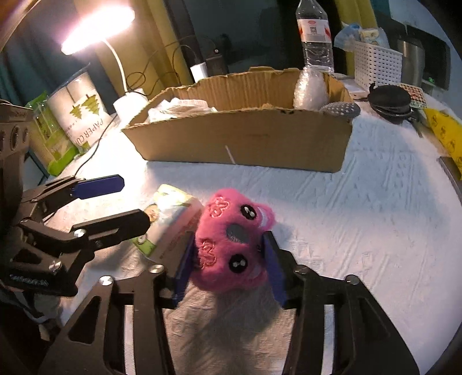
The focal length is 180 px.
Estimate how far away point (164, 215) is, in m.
0.14
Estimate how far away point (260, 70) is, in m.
0.20
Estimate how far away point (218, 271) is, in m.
0.10
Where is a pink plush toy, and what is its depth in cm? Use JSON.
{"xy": [231, 242], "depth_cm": 10.3}
